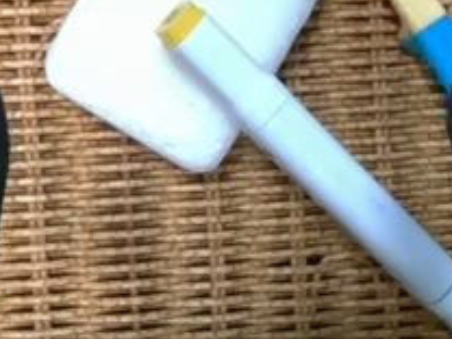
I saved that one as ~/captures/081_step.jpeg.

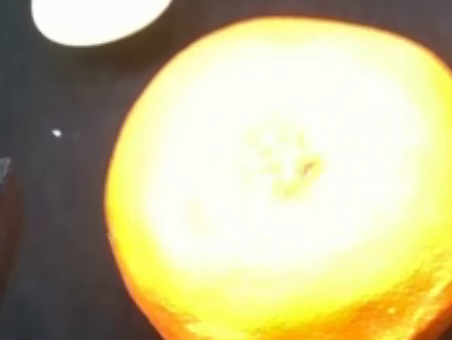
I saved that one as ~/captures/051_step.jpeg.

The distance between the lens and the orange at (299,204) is one hundred five millimetres.
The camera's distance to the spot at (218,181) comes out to one hundred nine millimetres.
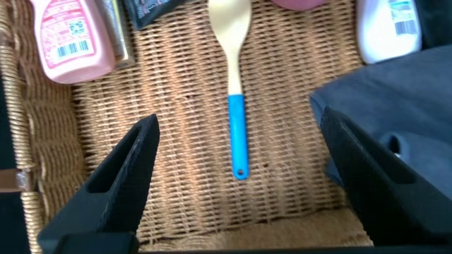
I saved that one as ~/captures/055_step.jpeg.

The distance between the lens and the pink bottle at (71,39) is one hundred seventy-four millimetres.
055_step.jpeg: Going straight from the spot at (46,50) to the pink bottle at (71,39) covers twenty-one millimetres.
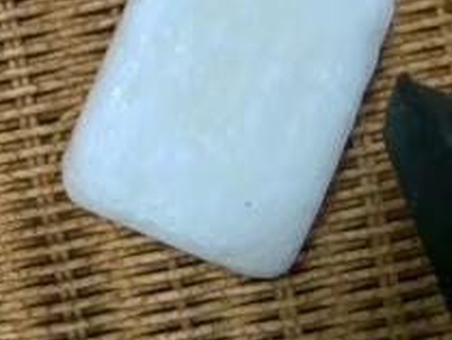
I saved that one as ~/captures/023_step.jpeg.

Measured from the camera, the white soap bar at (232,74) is one hundred fifty-nine millimetres away.
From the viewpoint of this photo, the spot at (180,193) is one hundred fifty-nine millimetres away.
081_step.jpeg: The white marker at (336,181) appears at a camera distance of two hundred three millimetres.
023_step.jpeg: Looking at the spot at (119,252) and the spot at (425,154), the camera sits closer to the spot at (425,154).
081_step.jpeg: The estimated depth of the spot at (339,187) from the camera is two hundred five millimetres.
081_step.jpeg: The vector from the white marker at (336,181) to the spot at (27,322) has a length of one hundred four millimetres.
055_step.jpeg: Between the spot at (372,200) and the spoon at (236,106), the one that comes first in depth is the spot at (372,200).
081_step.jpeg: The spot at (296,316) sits two hundred thirty-three millimetres from the camera.
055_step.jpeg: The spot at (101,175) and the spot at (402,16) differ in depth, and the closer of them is the spot at (101,175).
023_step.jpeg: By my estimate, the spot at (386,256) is one hundred ninety-five millimetres from the camera.
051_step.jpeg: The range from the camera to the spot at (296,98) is one hundred twelve millimetres.
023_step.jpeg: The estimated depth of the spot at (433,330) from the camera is one hundred ninety-seven millimetres.
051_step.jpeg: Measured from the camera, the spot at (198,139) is one hundred thirteen millimetres away.
